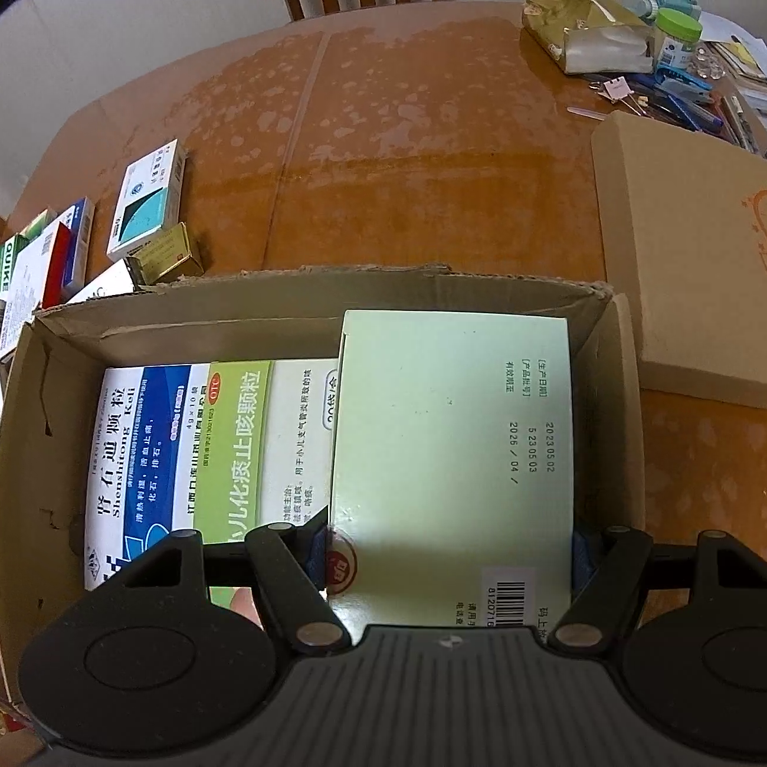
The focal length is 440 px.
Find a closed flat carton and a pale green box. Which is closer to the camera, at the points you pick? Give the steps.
Closed flat carton: pixel (755, 266), depth: about 22.5 cm
Pale green box: pixel (454, 425), depth: about 11.5 cm
Depths: 11.5 < 22.5
Answer: pale green box
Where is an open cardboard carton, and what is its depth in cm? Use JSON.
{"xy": [324, 284], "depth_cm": 13.1}
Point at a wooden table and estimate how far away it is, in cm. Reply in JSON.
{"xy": [407, 148], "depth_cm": 29.7}
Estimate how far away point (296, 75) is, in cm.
33.3
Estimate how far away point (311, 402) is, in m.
0.19
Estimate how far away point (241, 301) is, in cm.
13.9
